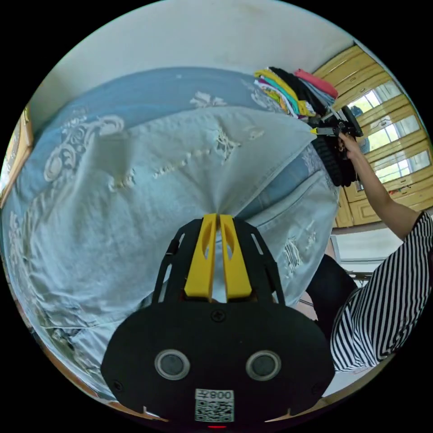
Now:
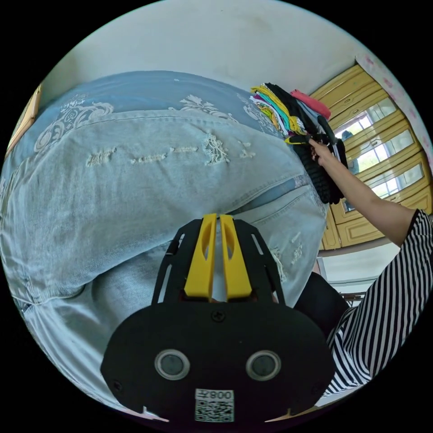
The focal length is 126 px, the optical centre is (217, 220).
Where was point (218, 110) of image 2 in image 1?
[227, 104]
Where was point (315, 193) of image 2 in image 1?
[327, 177]
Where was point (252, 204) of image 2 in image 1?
[271, 200]
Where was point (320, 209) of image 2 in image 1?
[333, 192]
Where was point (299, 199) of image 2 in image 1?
[312, 187]
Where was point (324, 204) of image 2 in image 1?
[336, 187]
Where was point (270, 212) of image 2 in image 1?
[287, 205]
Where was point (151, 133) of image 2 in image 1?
[168, 142]
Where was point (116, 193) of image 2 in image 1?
[151, 210]
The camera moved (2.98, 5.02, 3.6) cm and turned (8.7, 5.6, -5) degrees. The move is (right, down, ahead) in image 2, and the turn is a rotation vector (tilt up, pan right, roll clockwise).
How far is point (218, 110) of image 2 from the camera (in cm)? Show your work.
Match in image 1: (227, 104)
Lens distortion: too large to triangulate
Estimated depth: about 40.1 cm
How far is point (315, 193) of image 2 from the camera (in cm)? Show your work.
Match in image 1: (327, 177)
Lens distortion: too large to triangulate
Estimated depth: about 63.6 cm
